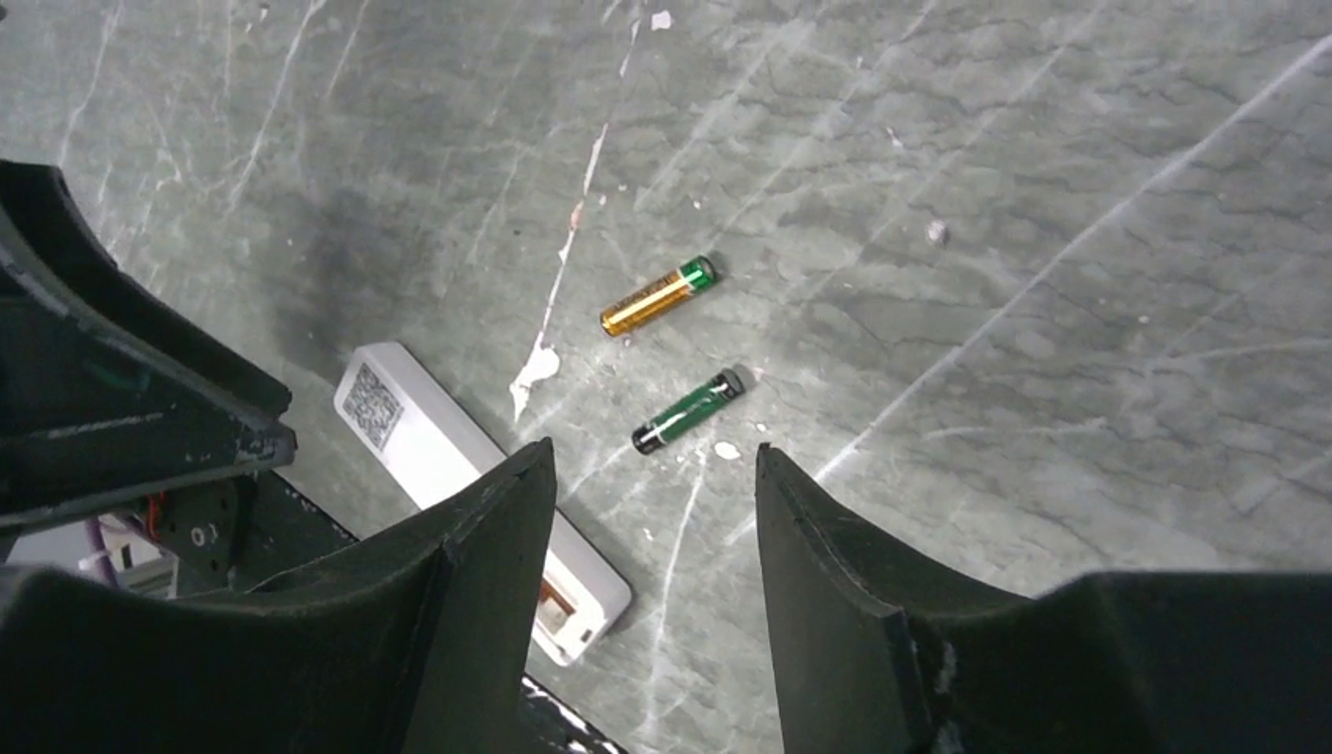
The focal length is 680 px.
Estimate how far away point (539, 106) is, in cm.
24.5
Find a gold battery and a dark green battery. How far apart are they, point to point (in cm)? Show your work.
Gold battery: at (691, 278), depth ≈ 21.7 cm
Dark green battery: at (718, 391), depth ≈ 21.9 cm
Offset in the image plane ≈ 3.7 cm
Depth offset = 21.9 − 21.7 = 0.2 cm
Total distance = √(offset in the image plane² + depth offset²) = √(3.7² + 0.2²) = 3.7 cm
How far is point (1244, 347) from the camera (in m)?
0.16
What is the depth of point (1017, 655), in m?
0.04
